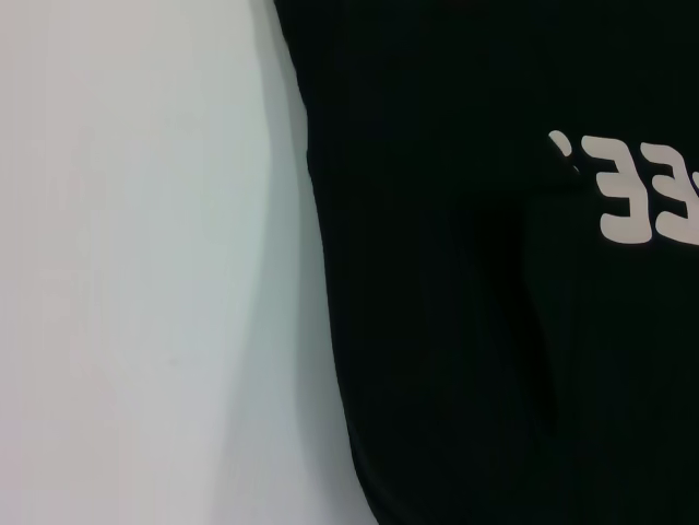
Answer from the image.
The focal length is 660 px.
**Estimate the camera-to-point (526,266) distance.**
approx. 24.8 cm

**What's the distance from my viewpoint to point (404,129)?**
approx. 25.9 cm

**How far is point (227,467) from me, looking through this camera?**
approx. 19.3 cm

